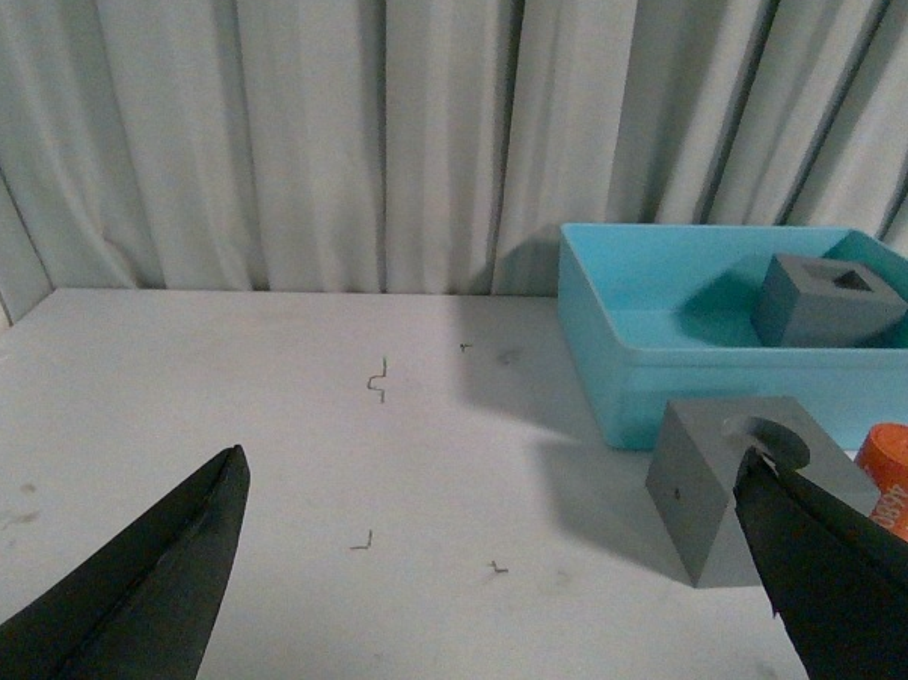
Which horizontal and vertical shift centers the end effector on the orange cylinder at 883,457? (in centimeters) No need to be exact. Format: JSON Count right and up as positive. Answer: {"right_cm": 27, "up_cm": -18}
